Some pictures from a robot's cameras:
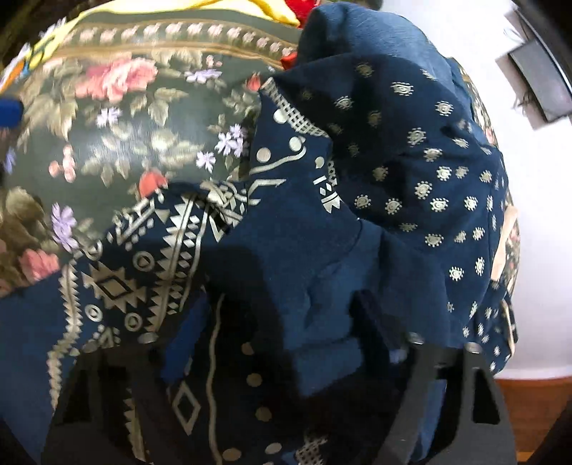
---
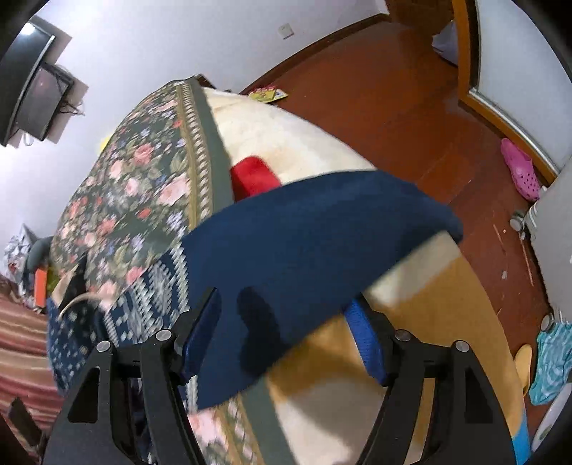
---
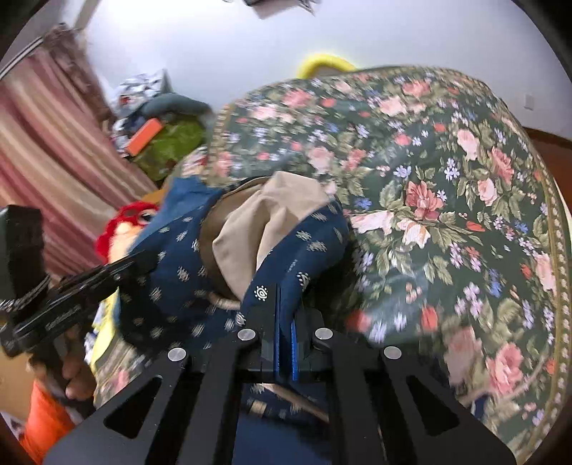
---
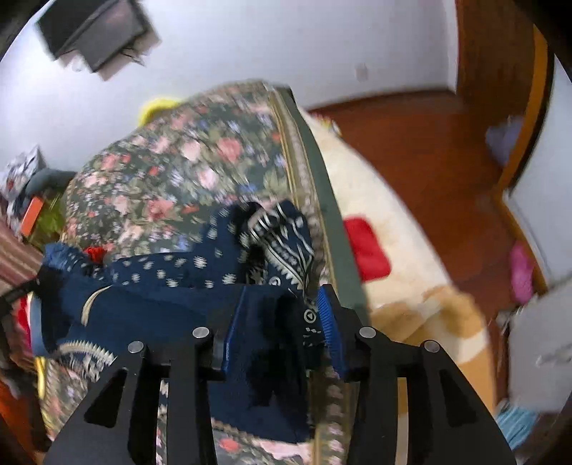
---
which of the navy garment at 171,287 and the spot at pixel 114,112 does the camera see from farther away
spot at pixel 114,112
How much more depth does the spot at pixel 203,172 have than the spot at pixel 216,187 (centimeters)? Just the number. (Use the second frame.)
3.5
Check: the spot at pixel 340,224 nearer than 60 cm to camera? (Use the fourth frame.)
yes
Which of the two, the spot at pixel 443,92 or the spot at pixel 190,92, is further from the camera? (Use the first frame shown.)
spot at pixel 190,92
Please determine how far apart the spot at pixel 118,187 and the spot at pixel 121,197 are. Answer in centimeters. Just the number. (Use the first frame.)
0.5
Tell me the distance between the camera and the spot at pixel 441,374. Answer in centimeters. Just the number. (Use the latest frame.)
4.8
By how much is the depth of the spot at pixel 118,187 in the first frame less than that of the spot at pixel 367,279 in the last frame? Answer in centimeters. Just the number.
15.1
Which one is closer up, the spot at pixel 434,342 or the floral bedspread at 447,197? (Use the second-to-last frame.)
spot at pixel 434,342
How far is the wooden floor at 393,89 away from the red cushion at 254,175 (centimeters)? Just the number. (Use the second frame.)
94.8
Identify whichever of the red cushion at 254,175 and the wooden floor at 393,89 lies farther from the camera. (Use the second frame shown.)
wooden floor
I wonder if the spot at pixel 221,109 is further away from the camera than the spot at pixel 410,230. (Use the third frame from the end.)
yes
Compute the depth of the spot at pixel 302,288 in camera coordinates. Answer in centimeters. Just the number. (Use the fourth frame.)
20.2
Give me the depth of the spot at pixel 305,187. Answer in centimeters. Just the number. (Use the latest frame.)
32.4
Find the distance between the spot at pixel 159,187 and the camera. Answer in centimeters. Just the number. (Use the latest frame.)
36.3
